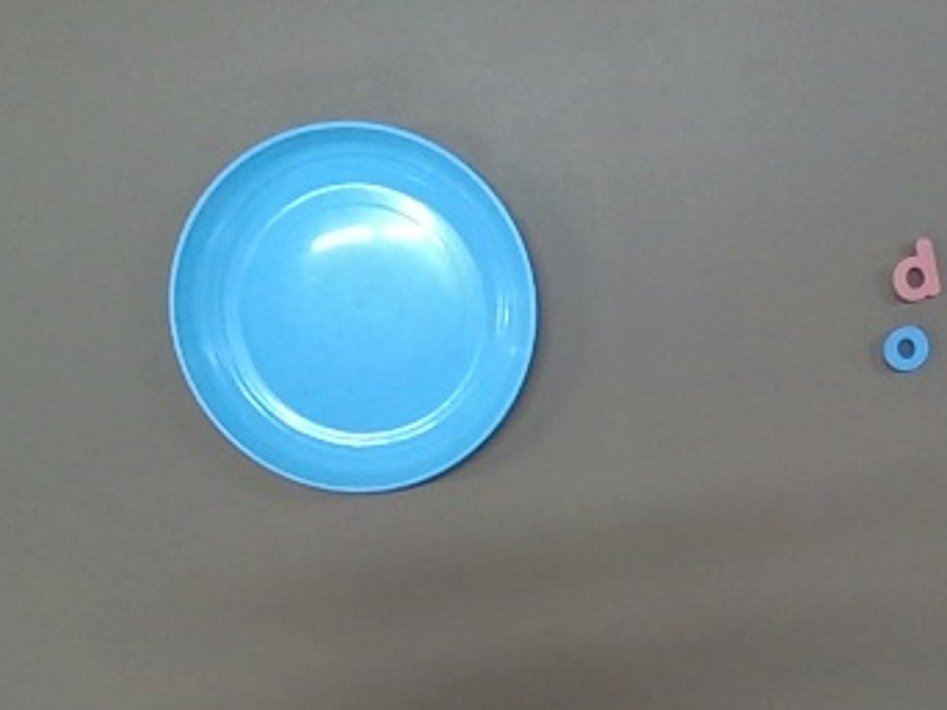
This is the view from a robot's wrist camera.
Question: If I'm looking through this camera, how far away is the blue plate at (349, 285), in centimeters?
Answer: Somewhere near 59.3 cm.

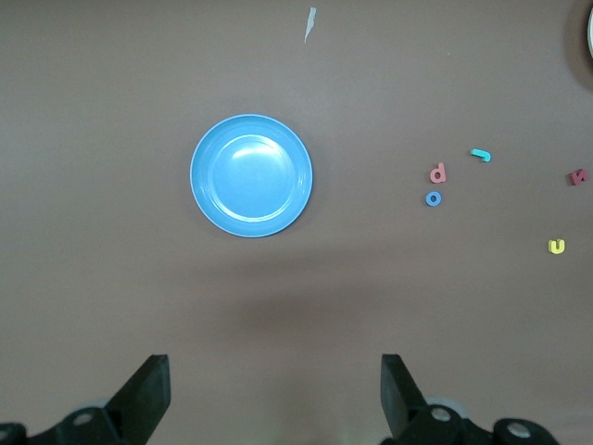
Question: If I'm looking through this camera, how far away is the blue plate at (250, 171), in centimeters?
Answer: Somewhere near 59.8 cm.

